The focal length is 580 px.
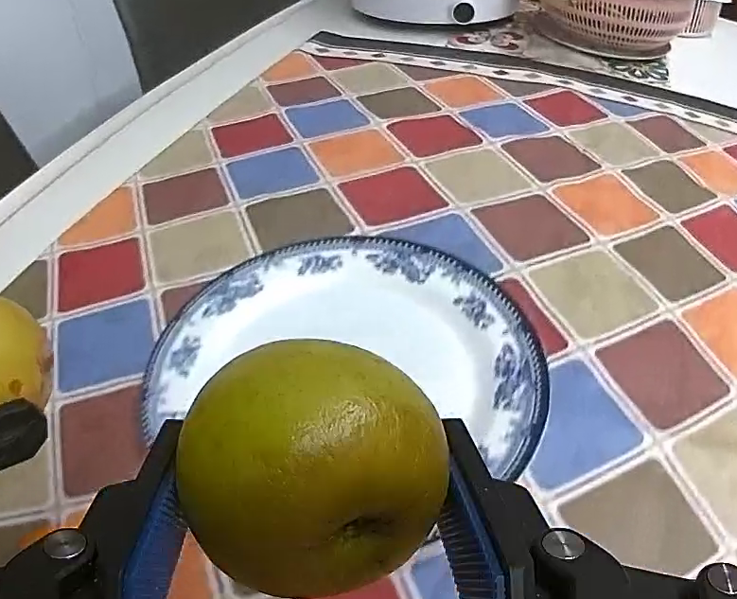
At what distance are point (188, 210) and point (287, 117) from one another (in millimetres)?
167

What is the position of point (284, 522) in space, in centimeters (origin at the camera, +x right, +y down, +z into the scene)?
(-1.2, 3.5, 8.5)

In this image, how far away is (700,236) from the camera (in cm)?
40.2

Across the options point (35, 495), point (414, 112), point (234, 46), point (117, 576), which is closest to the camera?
point (117, 576)

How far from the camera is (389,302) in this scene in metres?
0.357

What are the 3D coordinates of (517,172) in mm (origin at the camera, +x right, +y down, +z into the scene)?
(124, -103, 465)

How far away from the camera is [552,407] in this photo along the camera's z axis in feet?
0.989

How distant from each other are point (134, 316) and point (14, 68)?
33.80 inches

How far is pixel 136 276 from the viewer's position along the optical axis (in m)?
0.389

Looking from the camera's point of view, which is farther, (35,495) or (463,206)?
(463,206)

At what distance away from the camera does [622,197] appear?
0.439 meters

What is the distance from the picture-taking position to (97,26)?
1037 millimetres

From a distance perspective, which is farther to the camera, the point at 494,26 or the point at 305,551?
the point at 494,26

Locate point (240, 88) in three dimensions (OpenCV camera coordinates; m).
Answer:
(-0.140, -0.235, 0.609)

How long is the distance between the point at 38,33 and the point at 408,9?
28.79 inches

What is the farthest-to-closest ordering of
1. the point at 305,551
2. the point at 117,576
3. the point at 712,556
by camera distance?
1. the point at 712,556
2. the point at 305,551
3. the point at 117,576

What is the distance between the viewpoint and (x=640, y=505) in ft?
0.838

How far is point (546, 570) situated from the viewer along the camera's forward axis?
72 millimetres

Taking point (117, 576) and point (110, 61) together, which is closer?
point (117, 576)

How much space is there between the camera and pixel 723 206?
0.429m

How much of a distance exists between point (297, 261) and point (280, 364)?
11.28 inches

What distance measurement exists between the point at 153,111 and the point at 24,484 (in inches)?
17.76

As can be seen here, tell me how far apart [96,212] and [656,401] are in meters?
0.439
